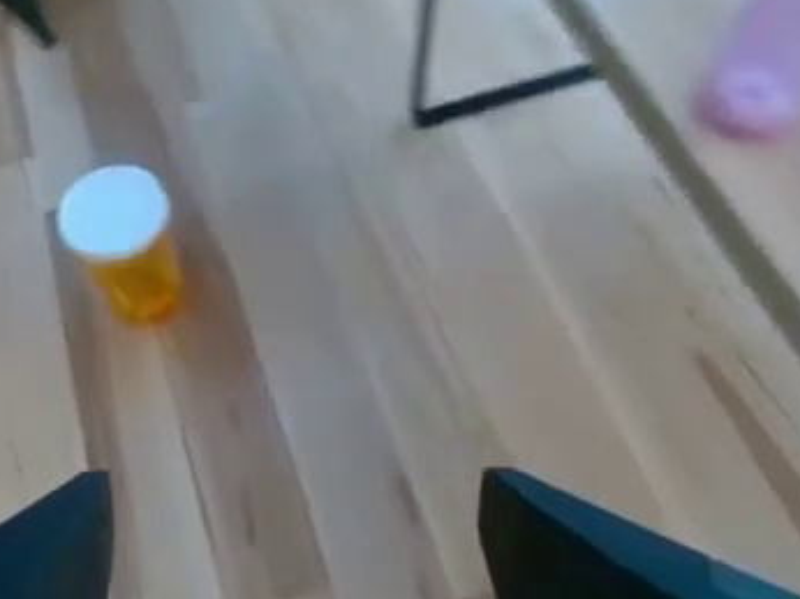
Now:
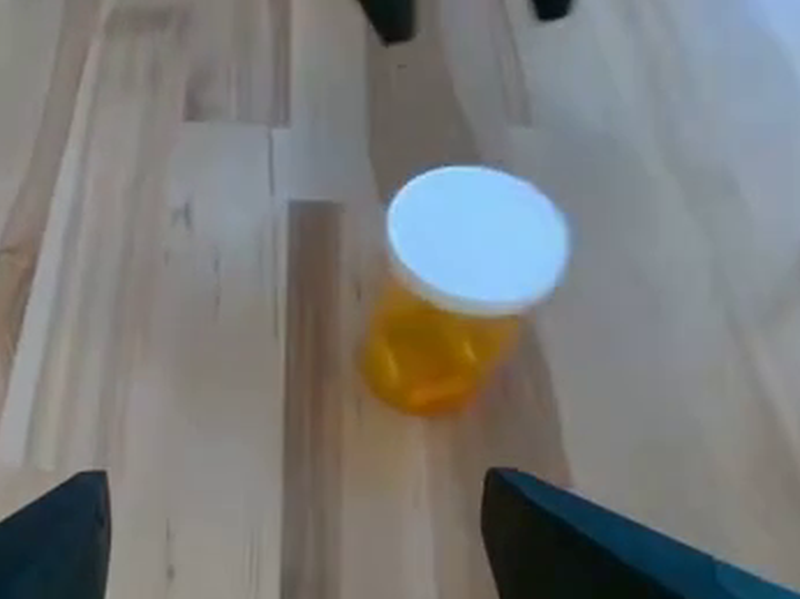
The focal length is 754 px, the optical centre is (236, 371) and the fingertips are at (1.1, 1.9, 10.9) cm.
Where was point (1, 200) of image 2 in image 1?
out of view
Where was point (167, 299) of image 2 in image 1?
out of view
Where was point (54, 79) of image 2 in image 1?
out of view
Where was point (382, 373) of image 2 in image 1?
[119, 306]
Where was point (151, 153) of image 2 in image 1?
out of view
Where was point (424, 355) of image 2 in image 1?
[143, 282]
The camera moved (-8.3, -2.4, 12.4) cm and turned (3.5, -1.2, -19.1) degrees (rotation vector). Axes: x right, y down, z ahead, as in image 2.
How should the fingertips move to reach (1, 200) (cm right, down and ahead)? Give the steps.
In image 1: out of view, so can't triangulate
Estimated depth ≈ 27.5 cm
Right of the camera = (x - centre x) · depth / focal length = (1 - 236) · 27.5 / 754 = -8.6 cm
Down from the camera = (y - centre y) · depth / focal length = (200 - 371) · 27.5 / 754 = -6.2 cm
Offset = (right, down, depth) - fingertips = (-8.6, -6.2, 27.5) - (1.1, 1.9, 10.9) = (-9.7, -8.1, 16.6) cm
Is that point where the fingertips would close? no
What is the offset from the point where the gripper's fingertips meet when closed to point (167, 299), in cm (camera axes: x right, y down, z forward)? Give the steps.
In image 1: out of view, so can't triangulate
Estimated depth ≈ 25.4 cm
Right of the camera = (x - centre x) · depth / focal length = (167 - 236) · 25.4 / 754 = -2.3 cm
Down from the camera = (y - centre y) · depth / focal length = (299 - 371) · 25.4 / 754 = -2.4 cm
Offset = (right, down, depth) - fingertips = (-2.3, -2.4, 25.4) - (1.1, 1.9, 10.9) = (-3.4, -4.3, 14.5) cm
Is that point where the fingertips would close? no
